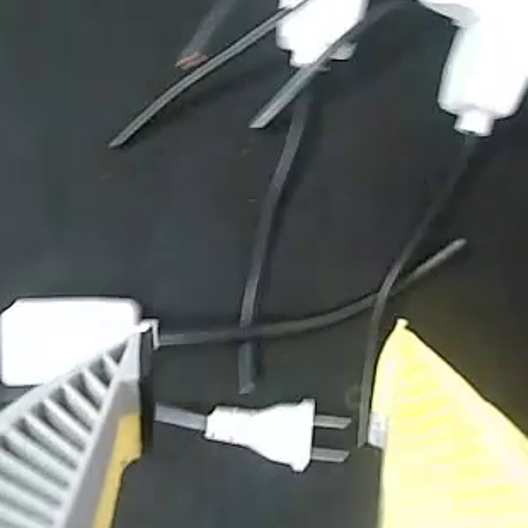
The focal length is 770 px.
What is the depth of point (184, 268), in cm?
31.8
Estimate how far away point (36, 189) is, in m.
0.326
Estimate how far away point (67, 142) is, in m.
0.327
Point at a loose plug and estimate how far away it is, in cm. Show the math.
Location: (259, 430)
Endpoints: (275, 405), (280, 461)
Size in pixels = √((280 − 275)² + (461 − 405)²) = 56 px
Physical size ≈ 2.1 cm
Depth = focal length × physical size ÷ size in pixels = 770 × 2.1 ÷ 56 = 28.9 cm
